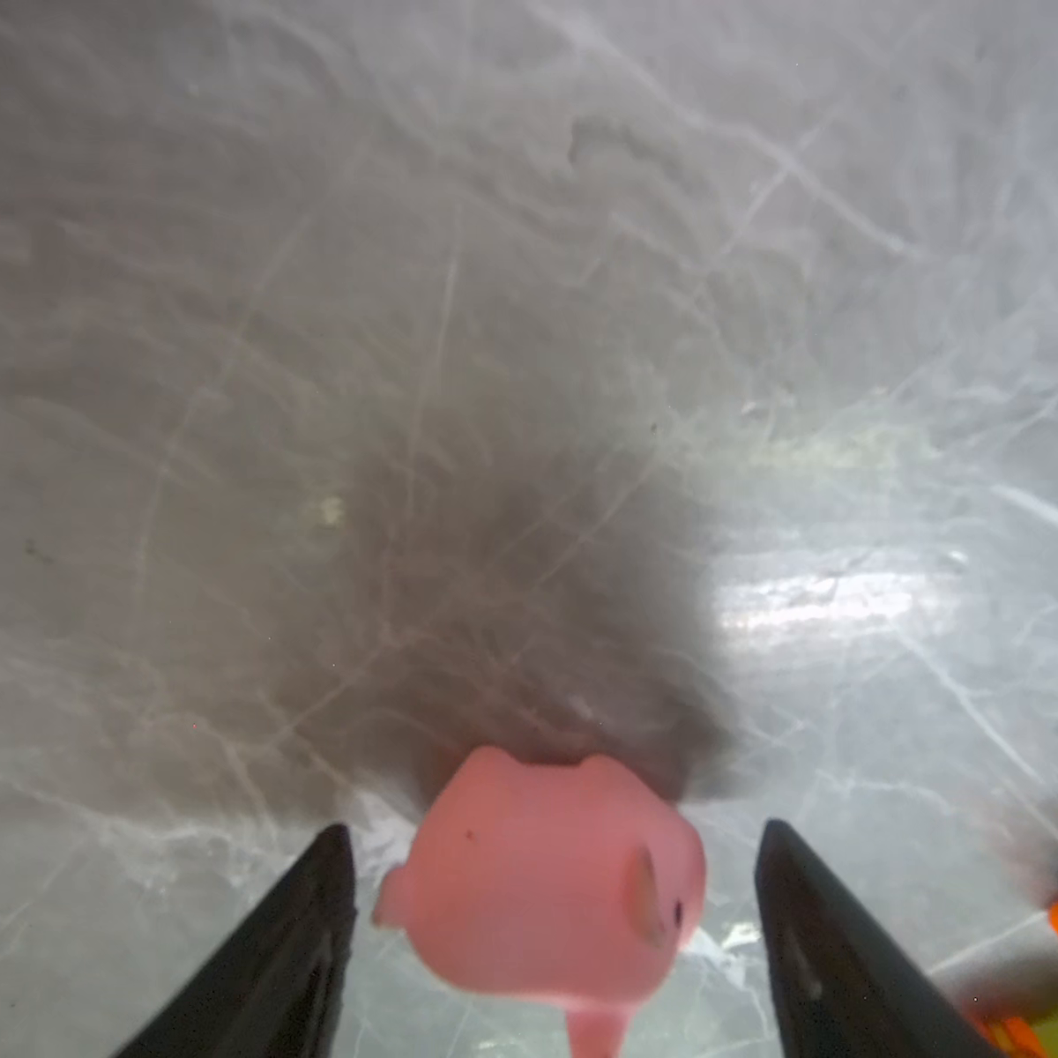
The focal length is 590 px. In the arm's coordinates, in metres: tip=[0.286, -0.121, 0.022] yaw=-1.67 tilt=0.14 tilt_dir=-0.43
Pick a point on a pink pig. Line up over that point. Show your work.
Pink pig: pixel (547, 887)
Spot straight below the gripper: (561, 855)
Error right in the picture ≈ -0.002 m
Error up in the picture ≈ 0.009 m, after correcting for the viewing angle (in raw pixels, the point is below the landing spot)
Picture right, in the arm's axes = (cos(yaw), sin(yaw)) = (cos(-1.67), sin(-1.67)) = (-0.099, -0.995)
Picture up, in the arm's axes = (-sin(yaw), cos(yaw)) = (0.995, -0.099)
Move = error right × picture right + error up × picture up = -0.002 × (-0.099, -0.995) + 0.009 × (0.995, -0.099) = (0.009, 0.001) m
Target = tip + move = (0.286, -0.121) + (0.009, 0.001) = (0.295, -0.120) m
Distance to move = √(0.009² + 0.001²) = 0.009 m
Lined up to begin with (within 0.02 m)? 0.009 < 0.02, so yes
